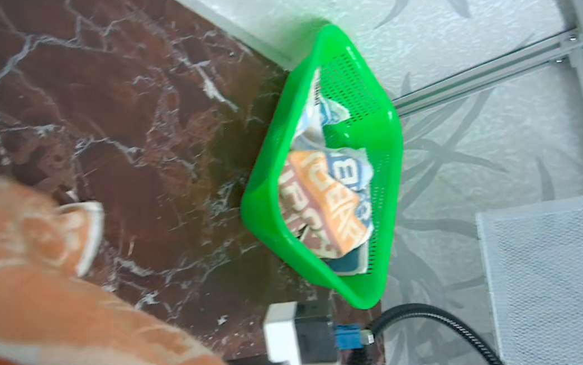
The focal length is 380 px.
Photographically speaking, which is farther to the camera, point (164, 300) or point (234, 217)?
point (234, 217)

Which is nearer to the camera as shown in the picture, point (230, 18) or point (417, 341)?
point (230, 18)

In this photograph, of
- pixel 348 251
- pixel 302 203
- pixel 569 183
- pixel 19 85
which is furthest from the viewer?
pixel 569 183

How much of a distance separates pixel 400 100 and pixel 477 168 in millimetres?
211

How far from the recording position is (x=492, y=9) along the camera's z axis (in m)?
0.658

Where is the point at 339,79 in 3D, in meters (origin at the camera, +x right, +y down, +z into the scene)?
(0.079, -0.168, 0.693)

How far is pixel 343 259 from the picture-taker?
23.56 inches

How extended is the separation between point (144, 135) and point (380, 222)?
39.4 centimetres

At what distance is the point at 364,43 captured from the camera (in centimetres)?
70.7

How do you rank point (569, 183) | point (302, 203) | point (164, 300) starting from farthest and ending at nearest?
point (569, 183) > point (302, 203) > point (164, 300)

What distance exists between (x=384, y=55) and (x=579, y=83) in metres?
0.305

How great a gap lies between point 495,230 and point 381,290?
0.230 meters

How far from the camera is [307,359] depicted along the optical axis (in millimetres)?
249

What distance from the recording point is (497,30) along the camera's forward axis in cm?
71.0

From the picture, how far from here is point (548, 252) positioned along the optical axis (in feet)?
2.165

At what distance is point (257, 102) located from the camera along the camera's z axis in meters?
0.596

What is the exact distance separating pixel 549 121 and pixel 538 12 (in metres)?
0.172

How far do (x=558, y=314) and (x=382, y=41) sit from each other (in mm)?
495

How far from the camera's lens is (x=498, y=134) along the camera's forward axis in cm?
77.4

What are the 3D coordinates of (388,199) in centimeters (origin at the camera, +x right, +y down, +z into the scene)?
(15.6, 2.8, 65.9)

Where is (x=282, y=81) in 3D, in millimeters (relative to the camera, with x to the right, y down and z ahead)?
(-20, -161, 659)

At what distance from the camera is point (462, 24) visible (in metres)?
0.686

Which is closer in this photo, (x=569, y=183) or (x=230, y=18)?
(x=230, y=18)
